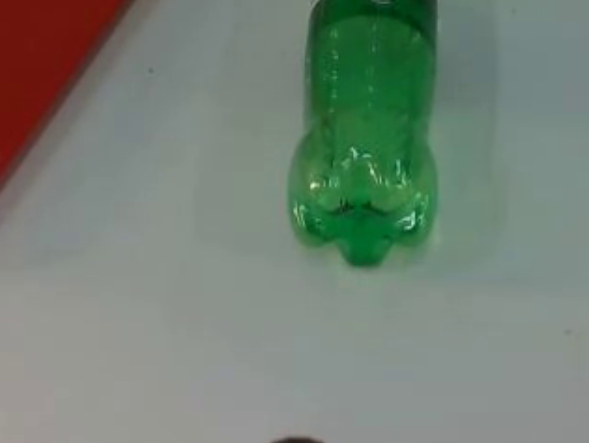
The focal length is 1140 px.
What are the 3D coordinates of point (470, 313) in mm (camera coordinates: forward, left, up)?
(464, -72, -38)

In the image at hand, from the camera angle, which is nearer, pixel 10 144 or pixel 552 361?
pixel 552 361

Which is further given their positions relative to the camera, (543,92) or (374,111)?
(543,92)

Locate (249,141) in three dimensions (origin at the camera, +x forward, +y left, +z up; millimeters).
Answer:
(535, 21, 38)

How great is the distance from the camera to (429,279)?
0.48 metres

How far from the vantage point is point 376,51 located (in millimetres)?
483

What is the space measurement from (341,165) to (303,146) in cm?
3.1

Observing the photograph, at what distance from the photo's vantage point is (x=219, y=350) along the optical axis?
18.18 inches

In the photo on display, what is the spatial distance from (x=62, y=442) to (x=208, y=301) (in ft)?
0.26

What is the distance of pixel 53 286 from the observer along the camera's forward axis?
489 millimetres

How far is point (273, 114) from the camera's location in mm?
544

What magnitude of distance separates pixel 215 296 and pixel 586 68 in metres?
0.22

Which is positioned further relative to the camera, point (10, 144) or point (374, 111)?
point (10, 144)

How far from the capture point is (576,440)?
42.4 cm

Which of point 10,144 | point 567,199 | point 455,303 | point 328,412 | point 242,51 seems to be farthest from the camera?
point 242,51

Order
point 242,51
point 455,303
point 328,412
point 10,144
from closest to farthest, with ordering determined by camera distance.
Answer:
point 328,412
point 455,303
point 10,144
point 242,51

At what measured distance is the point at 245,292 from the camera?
1.571ft

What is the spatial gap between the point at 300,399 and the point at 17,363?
4.49 inches

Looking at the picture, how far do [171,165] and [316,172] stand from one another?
0.10 m

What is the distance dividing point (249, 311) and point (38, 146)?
141 mm

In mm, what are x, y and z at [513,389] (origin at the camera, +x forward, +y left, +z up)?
(440, -85, -66)

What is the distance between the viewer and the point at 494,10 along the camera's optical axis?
58.3cm

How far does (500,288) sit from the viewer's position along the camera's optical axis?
1.545 ft
